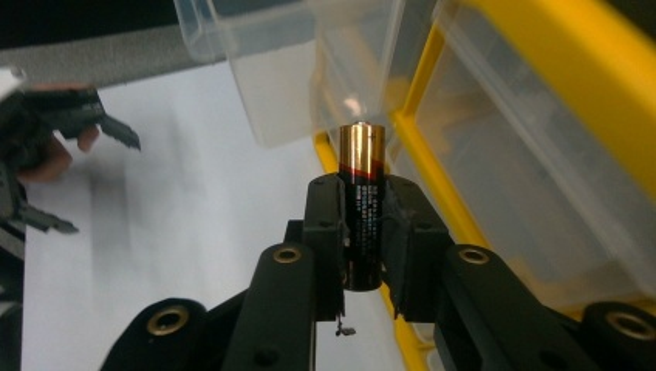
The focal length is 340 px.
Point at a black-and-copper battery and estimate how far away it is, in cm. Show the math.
Position in the image: (361, 135)
Edges: (362, 122), (362, 289)
Size in the image = 289 - 122 = 167 px
Actual size ≈ 5.3 cm
Depth = focal length × actual size / size in the image = 340 × 5.3 / 167 = 10.8 cm
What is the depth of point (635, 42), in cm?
7.9
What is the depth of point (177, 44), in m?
1.398
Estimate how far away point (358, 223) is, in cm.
10.7
